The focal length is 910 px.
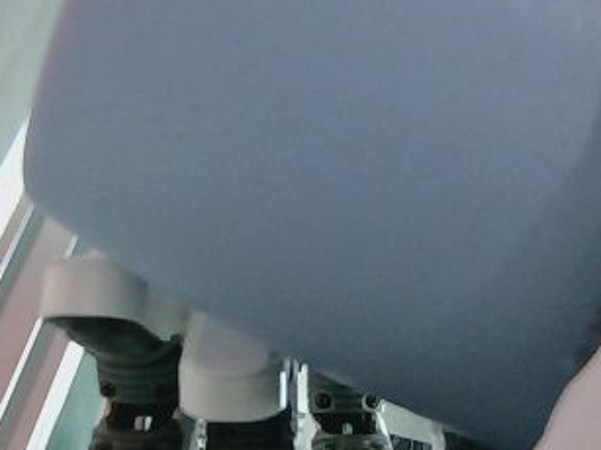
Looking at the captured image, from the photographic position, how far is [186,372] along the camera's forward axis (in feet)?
0.458

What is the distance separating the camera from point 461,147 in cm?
10.2

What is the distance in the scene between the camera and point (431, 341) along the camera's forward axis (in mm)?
109

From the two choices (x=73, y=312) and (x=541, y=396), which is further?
(x=73, y=312)

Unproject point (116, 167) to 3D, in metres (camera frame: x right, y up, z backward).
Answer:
(-0.023, 0.007, -0.111)

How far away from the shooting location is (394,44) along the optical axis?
0.339 feet

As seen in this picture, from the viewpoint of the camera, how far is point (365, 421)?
0.181m

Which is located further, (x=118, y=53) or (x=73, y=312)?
(x=73, y=312)

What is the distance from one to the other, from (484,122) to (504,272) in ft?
0.056

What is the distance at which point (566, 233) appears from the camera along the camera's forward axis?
102mm

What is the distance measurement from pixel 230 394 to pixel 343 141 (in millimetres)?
53

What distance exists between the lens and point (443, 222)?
10.3 centimetres

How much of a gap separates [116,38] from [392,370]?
53 mm

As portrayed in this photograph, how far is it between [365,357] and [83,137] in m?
0.044

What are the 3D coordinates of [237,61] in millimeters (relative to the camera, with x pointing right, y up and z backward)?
(-7, 19, -106)

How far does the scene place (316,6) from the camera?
10.5 cm

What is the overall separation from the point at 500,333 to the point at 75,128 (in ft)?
0.186

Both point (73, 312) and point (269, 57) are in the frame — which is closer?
point (269, 57)

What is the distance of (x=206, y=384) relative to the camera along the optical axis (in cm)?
13.9

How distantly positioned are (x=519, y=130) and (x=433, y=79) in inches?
0.43

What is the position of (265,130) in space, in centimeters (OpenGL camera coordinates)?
(-0.4, 1.1, -10.5)
